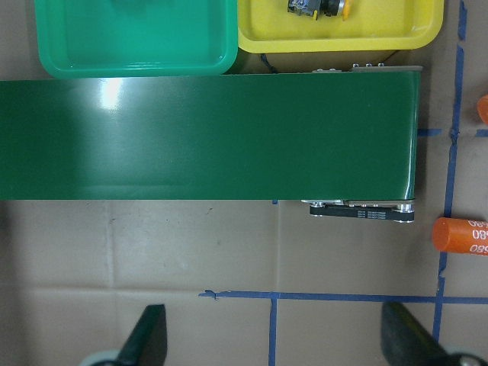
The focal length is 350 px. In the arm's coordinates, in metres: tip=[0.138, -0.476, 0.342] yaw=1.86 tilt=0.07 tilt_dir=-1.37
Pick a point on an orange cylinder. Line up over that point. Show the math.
Orange cylinder: pixel (454, 235)
Going straight down, the gripper lands at: (271, 202)
Error right in the picture ≈ 0.238 m
Error up in the picture ≈ -0.039 m
Picture right, in the arm's axes = (cos(yaw), sin(yaw)) = (cos(1.86), sin(1.86)) = (-0.285, 0.958)
Picture up, in the arm's axes = (-sin(yaw), cos(yaw)) = (-0.958, -0.285)
Move = error right * picture right + error up * picture up = 0.238 * (-0.285, 0.958) + (-0.039) * (-0.958, -0.285) = (-0.030, 0.239) m
Goal = tip + move = (0.138, -0.476) + (-0.030, 0.239) = (0.108, -0.237) m
Distance to move = sqrt((-0.030)^2 + 0.239^2) = 0.241 m
Lined up before the move (within 0.02 m)? 0.241 >= 0.02, so no
